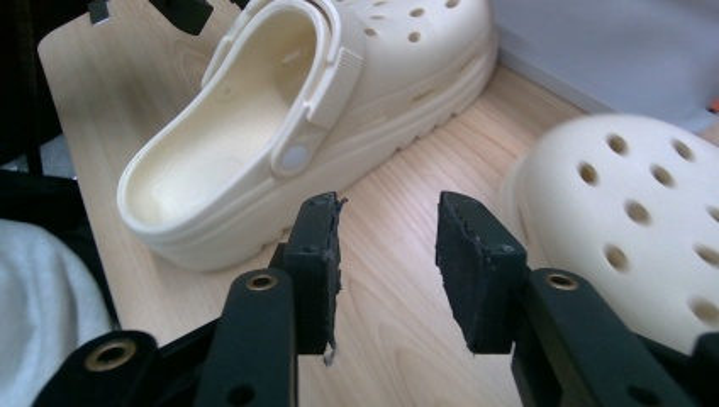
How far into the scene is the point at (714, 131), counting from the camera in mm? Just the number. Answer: 214
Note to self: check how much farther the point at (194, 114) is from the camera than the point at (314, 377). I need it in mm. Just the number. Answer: 35
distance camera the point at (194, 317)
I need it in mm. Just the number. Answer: 216
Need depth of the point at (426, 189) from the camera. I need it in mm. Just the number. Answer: 229
